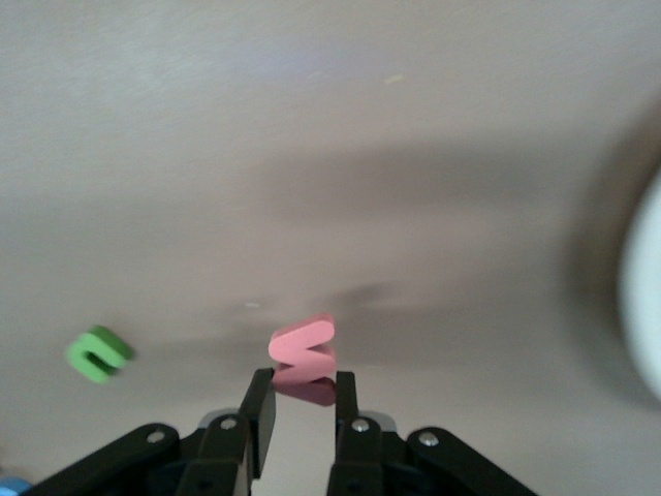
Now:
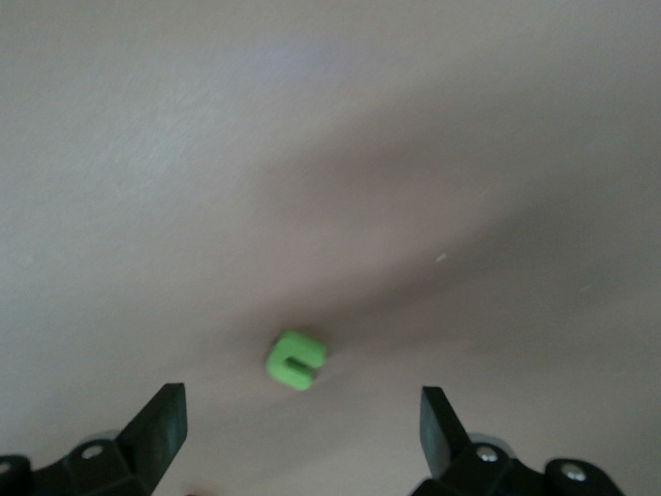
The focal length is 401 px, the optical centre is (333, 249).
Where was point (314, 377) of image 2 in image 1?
[109, 375]
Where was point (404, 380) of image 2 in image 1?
[193, 400]
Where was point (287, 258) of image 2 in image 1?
[108, 262]
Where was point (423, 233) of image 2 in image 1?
[240, 279]
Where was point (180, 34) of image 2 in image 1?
[46, 18]
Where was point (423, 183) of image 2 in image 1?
[250, 237]
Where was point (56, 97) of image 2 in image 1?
out of view
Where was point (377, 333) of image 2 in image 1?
[177, 353]
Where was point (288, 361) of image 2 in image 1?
[88, 354]
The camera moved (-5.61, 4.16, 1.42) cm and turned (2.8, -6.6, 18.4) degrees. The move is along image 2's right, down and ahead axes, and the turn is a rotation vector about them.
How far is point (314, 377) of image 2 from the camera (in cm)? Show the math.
Match in image 1: (109, 375)
Lens distortion: small
With the camera's turn undone = (109, 375) rotated by (-2.8, 6.6, -18.4) degrees = (213, 445)
Parallax in x = 213 - 314 = -101 px
Pixels from centre = 213 - 333 = -120 px
Depth = (focal length * move right - pixels from centre * move ahead) / parallax = (401 * (-5.61) - (-120) * 1.42) / (-101) = (-2249.61 - (-170.4)) / (-101) = -2079.21 / (-101) = 20.6 cm
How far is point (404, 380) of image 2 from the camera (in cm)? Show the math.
Match in image 1: (193, 400)
Lens distortion: small
With the camera's turn undone = (193, 400) rotated by (-2.8, 6.6, -18.4) degrees = (297, 448)
Parallax in x = 297 - 404 = -107 px
Pixels from centre = 297 - 333 = -36 px
Depth = (focal length * move right - pixels from centre * move ahead) / parallax = (401 * (-5.61) - (-36) * 1.42) / (-107) = (-2249.61 - (-51.12)) / (-107) = -2198.49 / (-107) = 20.5 cm
